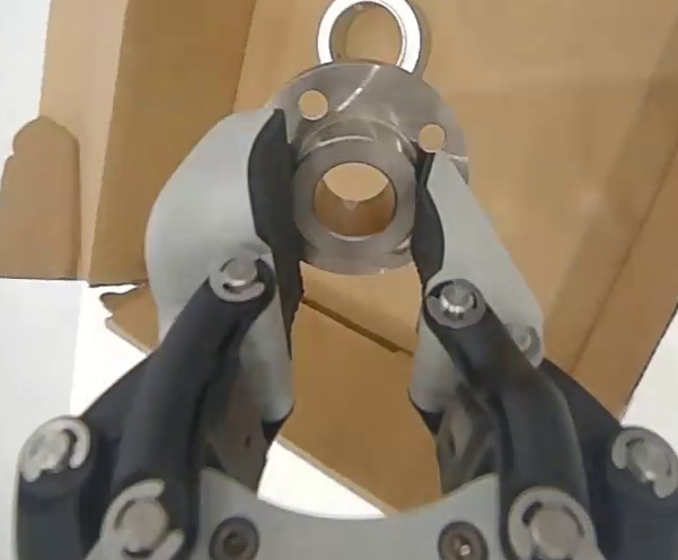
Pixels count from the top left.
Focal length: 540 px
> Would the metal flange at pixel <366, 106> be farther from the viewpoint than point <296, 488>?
No.
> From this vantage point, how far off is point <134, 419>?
7.4 cm.
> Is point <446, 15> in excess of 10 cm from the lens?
Yes.
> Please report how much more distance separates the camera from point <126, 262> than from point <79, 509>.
21.9 cm.
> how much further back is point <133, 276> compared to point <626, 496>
22.5 cm.
